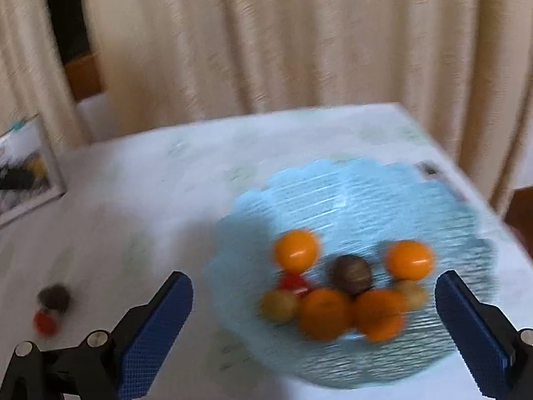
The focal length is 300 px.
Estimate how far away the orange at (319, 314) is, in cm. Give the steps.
Actual span ≈ 3.7 cm
Edge pixels: (298, 312), (351, 317)
Span in pixels = sqrt((351 - 298)^2 + (317 - 312)^2) = 53 px
Depth = focal length * actual span / span in pixels = 300 * 3.7 / 53 = 20.9 cm
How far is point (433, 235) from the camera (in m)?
0.254
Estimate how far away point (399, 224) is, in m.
0.281
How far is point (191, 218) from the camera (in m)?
0.327
